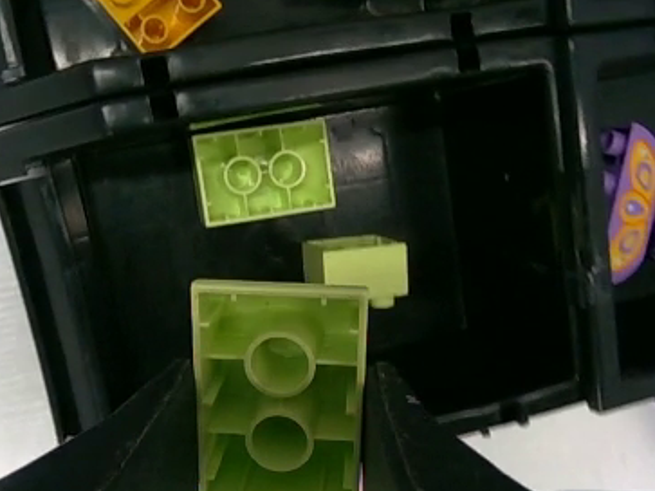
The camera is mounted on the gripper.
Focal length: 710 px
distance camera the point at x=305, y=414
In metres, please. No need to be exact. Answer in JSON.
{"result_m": 0.13}
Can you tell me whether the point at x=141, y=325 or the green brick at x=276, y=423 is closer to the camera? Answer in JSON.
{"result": "green brick at x=276, y=423"}
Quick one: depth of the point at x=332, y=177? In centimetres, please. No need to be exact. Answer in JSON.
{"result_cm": 28}
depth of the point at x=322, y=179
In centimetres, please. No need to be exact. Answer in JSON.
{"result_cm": 26}
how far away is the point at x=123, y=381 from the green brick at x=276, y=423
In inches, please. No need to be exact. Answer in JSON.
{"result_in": 5}
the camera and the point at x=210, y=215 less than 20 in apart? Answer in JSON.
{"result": true}
